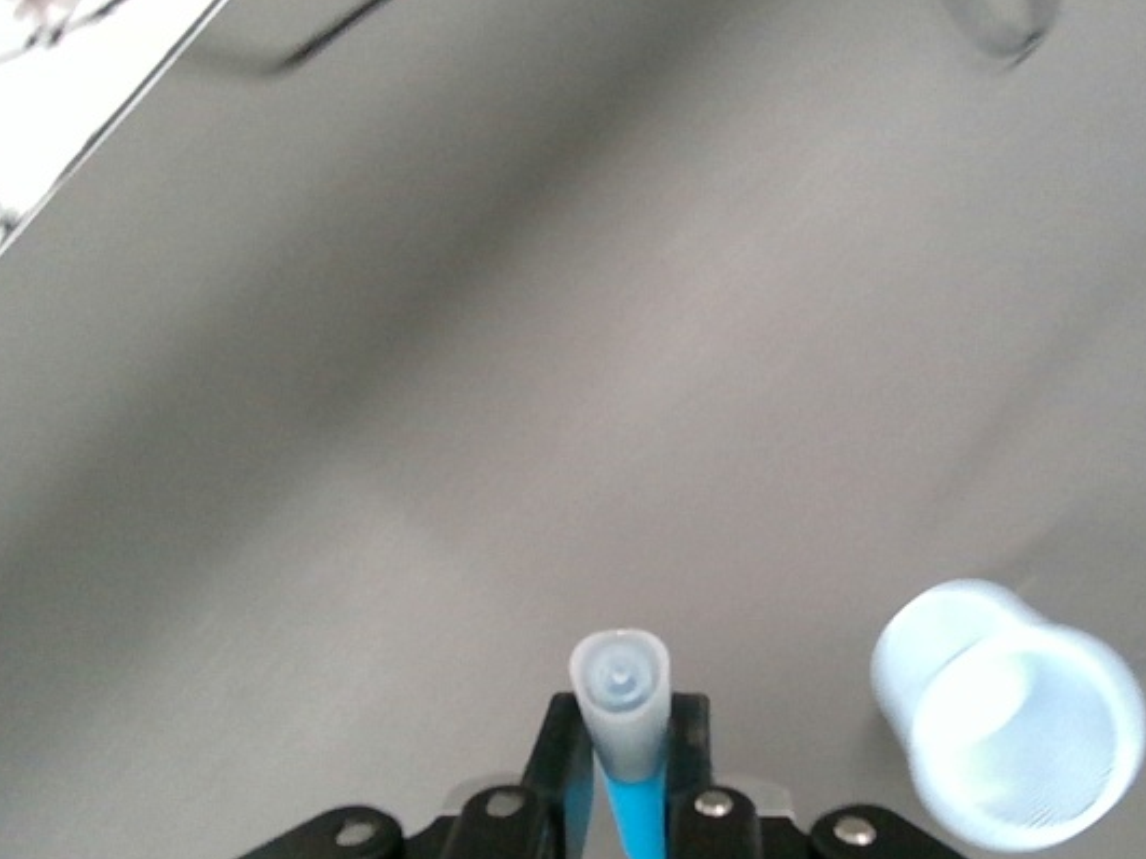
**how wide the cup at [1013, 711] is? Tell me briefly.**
About 0.126 meters.

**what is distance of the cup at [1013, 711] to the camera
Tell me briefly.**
It's 0.421 meters away.

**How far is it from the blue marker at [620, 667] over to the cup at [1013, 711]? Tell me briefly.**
Looks like 0.355 meters.

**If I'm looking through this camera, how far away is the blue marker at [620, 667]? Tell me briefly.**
Depth: 0.131 meters.

